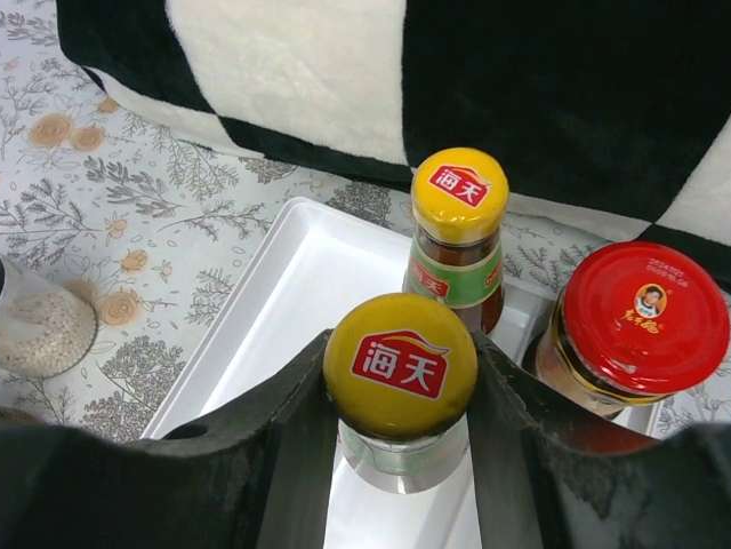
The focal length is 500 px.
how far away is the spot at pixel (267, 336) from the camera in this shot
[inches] 14.1 inches
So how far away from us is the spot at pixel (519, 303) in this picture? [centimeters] 34.3 centimeters
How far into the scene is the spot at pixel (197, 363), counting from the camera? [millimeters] 317 millimeters
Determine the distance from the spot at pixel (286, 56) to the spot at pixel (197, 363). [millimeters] 190 millimeters
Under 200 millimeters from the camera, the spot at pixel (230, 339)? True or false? false
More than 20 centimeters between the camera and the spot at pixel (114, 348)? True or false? true
